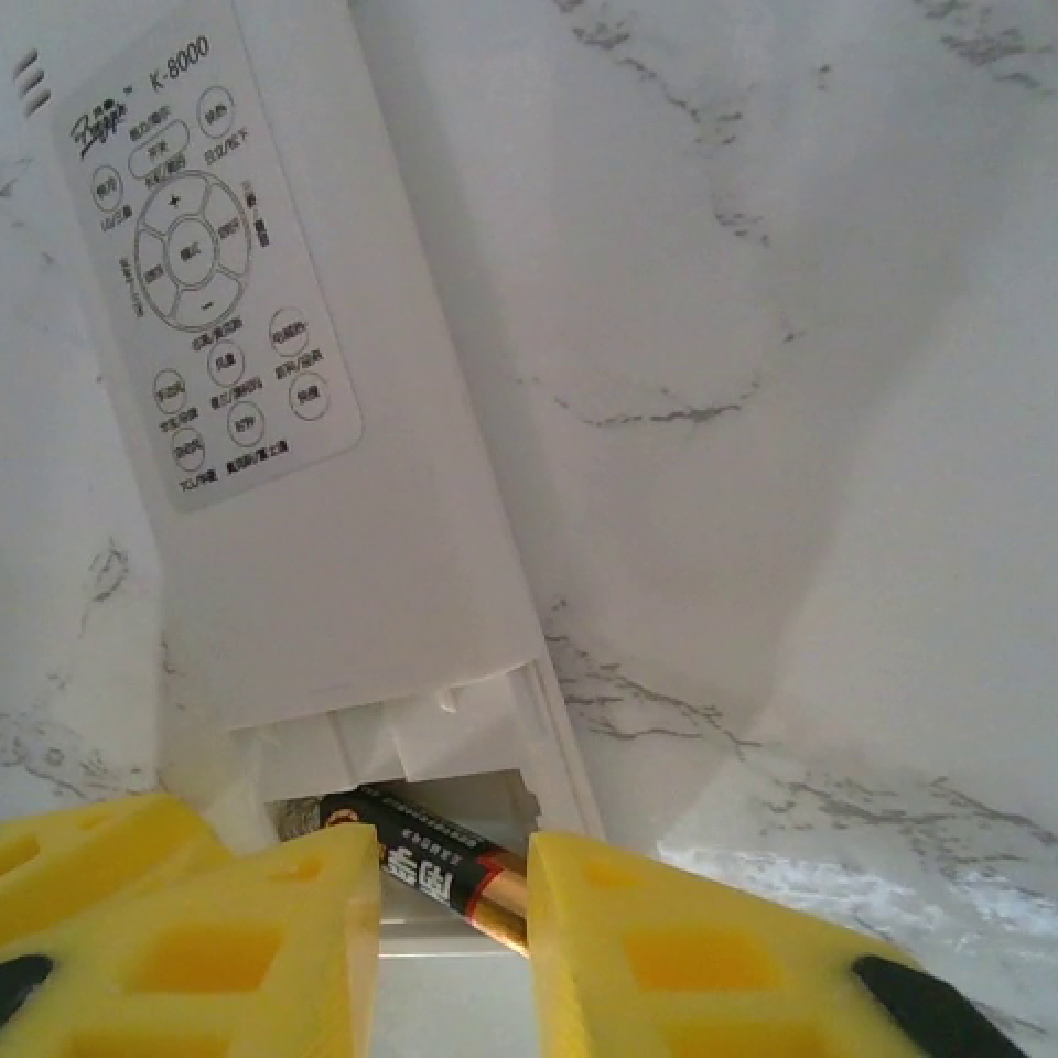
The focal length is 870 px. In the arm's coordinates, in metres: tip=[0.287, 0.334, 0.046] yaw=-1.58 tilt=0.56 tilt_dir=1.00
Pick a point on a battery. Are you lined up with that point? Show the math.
Battery: pixel (446, 860)
Where the gripper would land: (533, 794)
Error right in the image ≈ -0.010 m
Error up in the image ≈ -0.009 m
Image right, in the arm's axes = (cos(yaw), sin(yaw)) = (cos(-1.58), sin(-1.58)) = (-0.009, -1.000)
Image up, in the arm's axes = (-sin(yaw), cos(yaw)) = (1.000, -0.009)
Move = error right × image right + error up × image up = -0.010 × (-0.009, -1.000) + (-0.009) × (1.000, -0.009) = (-0.009, 0.010) m
Target = tip + move = (0.287, 0.334) + (-0.009, 0.010) = (0.278, 0.344) m
Distance to move = √((-0.009)² + 0.010²) = 0.013 m
Lined up (within 0.02 m)? 0.013 < 0.02, so yes
